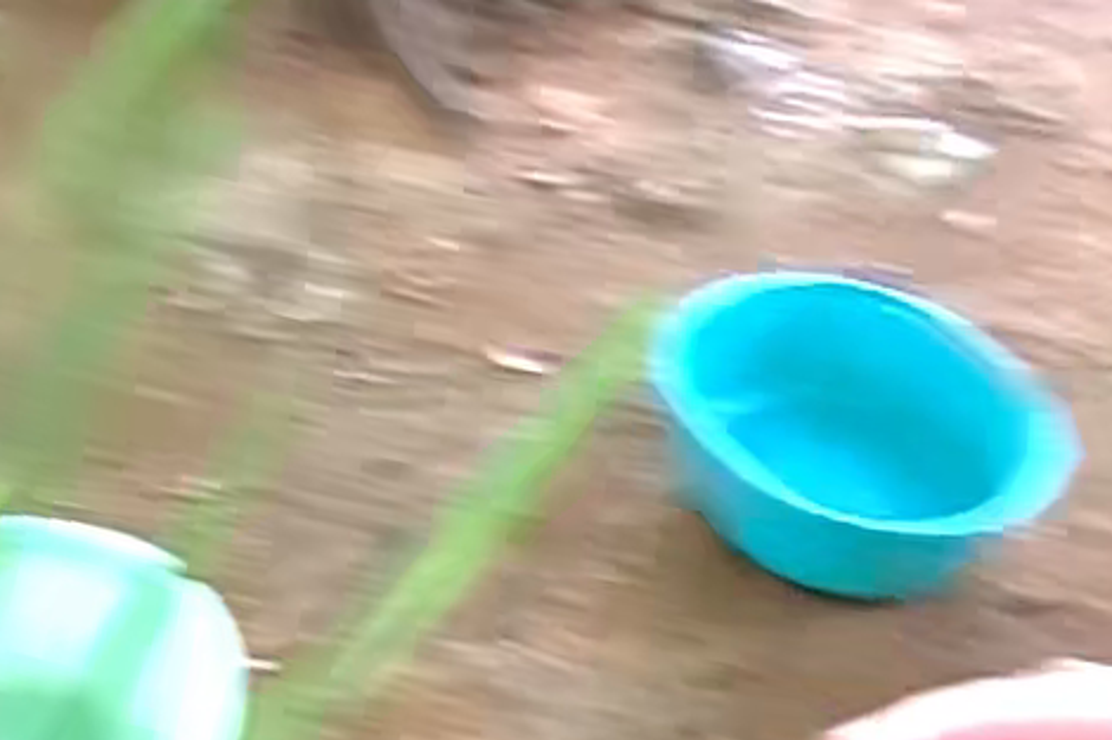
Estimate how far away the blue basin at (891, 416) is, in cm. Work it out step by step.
Edges: (671, 435), (1080, 437)
Actual size ≈ 33.2 cm
Apparent size = √((1080 − 671)² + (437 − 435)²) = 409 px
Focal length ≈ 1510 px
Depth = focal length × actual size / apparent size = 1510 × 33.2 / 409 = 122.6 cm
